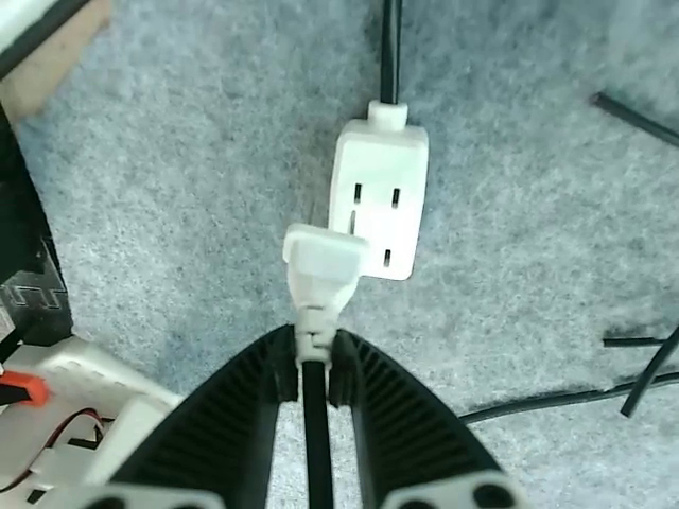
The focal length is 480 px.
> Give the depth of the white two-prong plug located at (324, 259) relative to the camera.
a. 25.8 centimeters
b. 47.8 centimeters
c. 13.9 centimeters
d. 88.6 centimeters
c. 13.9 centimeters
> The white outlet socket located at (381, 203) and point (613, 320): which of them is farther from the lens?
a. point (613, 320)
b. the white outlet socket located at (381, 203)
a. point (613, 320)
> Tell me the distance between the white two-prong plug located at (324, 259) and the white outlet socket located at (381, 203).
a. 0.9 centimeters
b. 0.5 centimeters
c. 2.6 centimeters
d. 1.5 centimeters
c. 2.6 centimeters
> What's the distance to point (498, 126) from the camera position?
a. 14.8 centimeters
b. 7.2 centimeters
a. 14.8 centimeters
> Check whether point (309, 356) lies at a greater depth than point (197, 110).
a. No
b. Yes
a. No
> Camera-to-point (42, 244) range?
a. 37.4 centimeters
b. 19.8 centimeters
b. 19.8 centimeters
